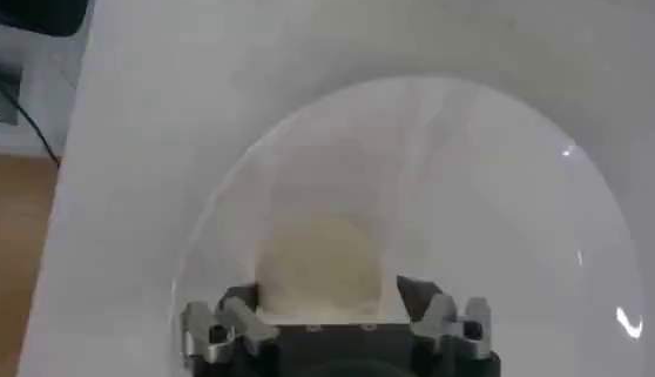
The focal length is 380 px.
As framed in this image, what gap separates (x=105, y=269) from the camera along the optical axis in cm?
22.0

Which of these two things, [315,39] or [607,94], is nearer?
[315,39]

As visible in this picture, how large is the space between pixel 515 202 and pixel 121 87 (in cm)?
26.6

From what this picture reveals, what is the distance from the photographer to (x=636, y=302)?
0.895 ft

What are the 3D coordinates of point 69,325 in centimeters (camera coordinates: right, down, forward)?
(-15.1, 8.0, 21.4)

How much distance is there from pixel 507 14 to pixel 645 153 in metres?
0.15

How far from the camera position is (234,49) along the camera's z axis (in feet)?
0.79

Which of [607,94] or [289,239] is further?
[607,94]

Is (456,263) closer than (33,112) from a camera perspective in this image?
Yes

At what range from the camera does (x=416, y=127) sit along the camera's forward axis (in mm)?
248

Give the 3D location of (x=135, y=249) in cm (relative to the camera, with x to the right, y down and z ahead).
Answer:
(-11.5, 3.7, 22.4)

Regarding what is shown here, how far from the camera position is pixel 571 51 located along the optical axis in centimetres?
29.2

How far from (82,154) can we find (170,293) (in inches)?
3.83

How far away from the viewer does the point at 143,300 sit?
0.22 metres

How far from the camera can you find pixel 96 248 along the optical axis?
0.719 feet

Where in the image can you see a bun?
(322,264)

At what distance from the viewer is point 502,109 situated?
25.2 centimetres

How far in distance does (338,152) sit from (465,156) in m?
0.09
